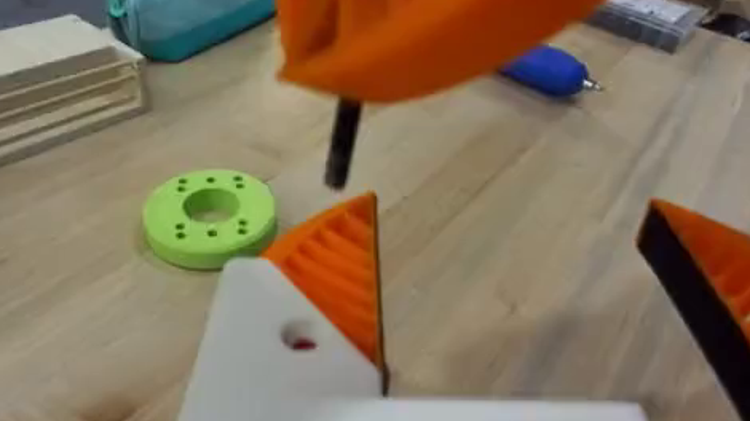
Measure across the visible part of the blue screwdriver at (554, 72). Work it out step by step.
Actual size ≈ 4.9 cm
Endpoints: (544, 94), (564, 51)
Size in the image = √((564 - 544)² + (94 - 51)²) = 47 px
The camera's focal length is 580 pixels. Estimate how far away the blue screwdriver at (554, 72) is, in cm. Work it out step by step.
Distance = focal length × actual size / size in the image = 580 × 4.9 / 47 = 60.5 cm
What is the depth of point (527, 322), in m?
0.373
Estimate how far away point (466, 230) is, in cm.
44.0
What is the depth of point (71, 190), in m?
0.422
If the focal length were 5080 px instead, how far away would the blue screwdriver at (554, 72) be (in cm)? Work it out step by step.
Distance = focal length × actual size / size in the image = 5080 × 4.9 / 47 = 529.6 cm
